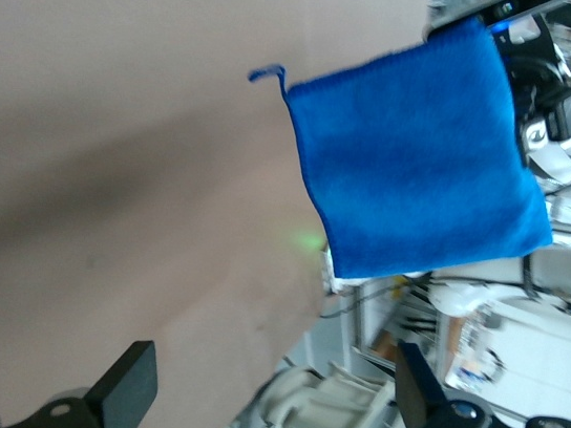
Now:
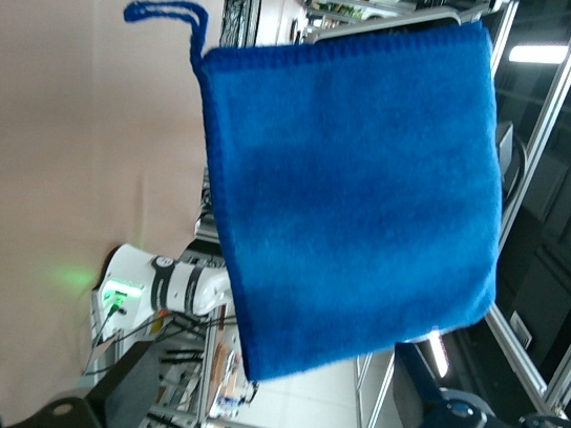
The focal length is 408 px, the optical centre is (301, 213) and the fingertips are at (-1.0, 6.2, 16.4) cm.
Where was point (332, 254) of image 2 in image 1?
[372, 198]
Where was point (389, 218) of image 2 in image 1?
[412, 173]
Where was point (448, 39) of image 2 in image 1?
[437, 45]
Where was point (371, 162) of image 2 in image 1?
[398, 136]
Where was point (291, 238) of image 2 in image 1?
[344, 189]
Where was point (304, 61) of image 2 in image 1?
[344, 80]
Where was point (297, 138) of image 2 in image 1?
[348, 127]
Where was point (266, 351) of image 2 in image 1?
[343, 259]
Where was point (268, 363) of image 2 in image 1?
[344, 266]
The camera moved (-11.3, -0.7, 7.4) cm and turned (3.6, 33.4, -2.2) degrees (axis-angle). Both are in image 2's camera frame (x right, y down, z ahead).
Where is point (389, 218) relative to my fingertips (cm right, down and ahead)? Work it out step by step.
In image 1: (412, 173)
Lens distortion: small
Without the rotation = (412, 173) rotated by (-3.6, -33.4, 2.2) degrees = (168, 199)
Shift in x = 168 - 389 = -221 px
Pixels from centre = 168 - 301 = -133 px
Depth = (focal length * move right - pixels from centre * move ahead) / shift = (408 * (-11.3) - (-133) * 7.4) / (-221) = (-4610.4 - (-984.2)) / (-221) = -3626.2 / (-221) = 16.4 cm
Right of the camera = (x - centre x) * depth / focal length = (389 - 301) * 16.4 / 408 = 3.5 cm
Down from the camera = (y - centre y) * depth / focal length = (218 - 213) * 16.4 / 408 = 0.2 cm
From the fingertips = (right, down, depth) - fingertips = (3.5, 0.2, 16.4) - (-1.0, 6.2, 16.4) = (4.5, -6.0, 0.0) cm
Would the fingertips close on that exact spot? no
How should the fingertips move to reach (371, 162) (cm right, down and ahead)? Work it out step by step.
In image 1: (398, 136)
Lens distortion: small
Without the rotation = (398, 136) rotated by (-3.6, -33.4, 2.2) degrees = (155, 160)
Shift in x = 155 - 371 = -216 px
Pixels from centre = 155 - 301 = -146 px
Depth = (focal length * move right - pixels from centre * move ahead) / shift = (408 * (-11.3) - (-146) * 7.4) / (-216) = (-4610.4 - (-1080.4)) / (-216) = -3530 / (-216) = 16.3 cm
Right of the camera = (x - centre x) * depth / focal length = (371 - 301) * 16.3 / 408 = 2.8 cm
Down from the camera = (y - centre y) * depth / focal length = (162 - 213) * 16.3 / 408 = -2.0 cm
From the fingertips = (right, down, depth) - fingertips = (2.8, -2.0, 16.3) - (-1.0, 6.2, 16.4) = (3.8, -8.2, -0.1) cm
Would the fingertips close on that exact spot? no
